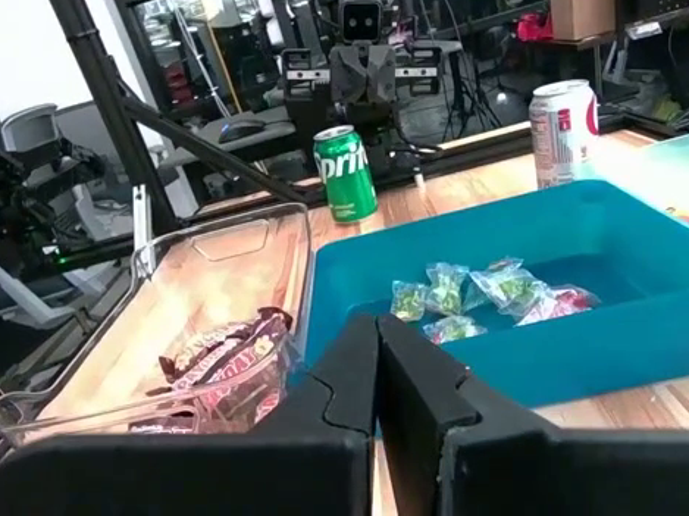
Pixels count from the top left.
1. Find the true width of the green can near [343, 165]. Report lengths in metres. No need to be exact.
Just about 0.06 m.
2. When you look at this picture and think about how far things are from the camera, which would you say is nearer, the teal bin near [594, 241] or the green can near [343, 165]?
The teal bin, by the look of it.
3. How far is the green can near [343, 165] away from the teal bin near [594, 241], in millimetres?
About 307 mm apart.
